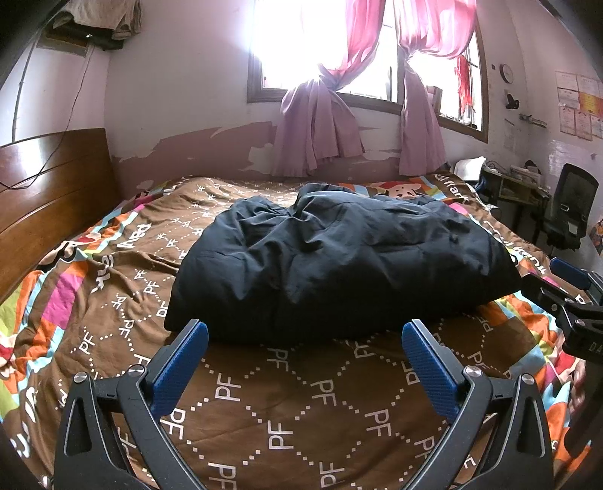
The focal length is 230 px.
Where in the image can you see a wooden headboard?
[49, 188]

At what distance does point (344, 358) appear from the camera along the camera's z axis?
0.808 ft

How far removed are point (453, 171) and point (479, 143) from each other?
0.471 m

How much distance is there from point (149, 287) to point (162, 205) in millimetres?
557

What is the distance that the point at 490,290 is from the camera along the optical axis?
0.820ft

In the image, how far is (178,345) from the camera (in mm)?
87

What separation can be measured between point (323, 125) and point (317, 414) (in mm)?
1176

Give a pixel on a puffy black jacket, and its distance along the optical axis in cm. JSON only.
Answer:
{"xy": [332, 259], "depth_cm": 25.4}

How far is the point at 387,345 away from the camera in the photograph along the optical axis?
25.4 centimetres

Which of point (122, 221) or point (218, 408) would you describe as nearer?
point (218, 408)

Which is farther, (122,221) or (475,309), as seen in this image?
(122,221)

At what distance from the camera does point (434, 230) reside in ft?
0.947

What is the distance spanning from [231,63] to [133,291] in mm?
1208

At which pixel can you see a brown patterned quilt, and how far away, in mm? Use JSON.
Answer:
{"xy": [301, 414], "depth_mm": 189}

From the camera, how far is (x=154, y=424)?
4.2cm

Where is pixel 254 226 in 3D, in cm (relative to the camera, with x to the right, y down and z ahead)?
(-6.9, -3.9, 32.5)

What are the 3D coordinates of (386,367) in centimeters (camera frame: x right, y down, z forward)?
(9.5, 13.0, 23.0)

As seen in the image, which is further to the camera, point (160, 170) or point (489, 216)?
point (160, 170)

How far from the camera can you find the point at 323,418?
7.29 inches

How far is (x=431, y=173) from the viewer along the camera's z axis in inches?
47.87
